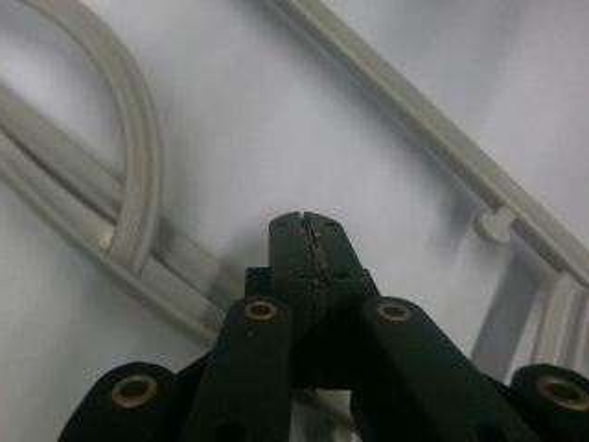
The camera is separated from the point at column 391, row 371 by 6 centimeters.
When the point at column 24, row 19 and the point at column 275, row 256 are compared by distance to the camera, the closer is the point at column 275, row 256.
The point at column 486, row 273 has a depth from the camera of 11 centimeters.
The camera is separated from the point at column 437, row 271 by 11 centimeters.
The point at column 299, row 30 appears at a camera distance of 14 centimeters.
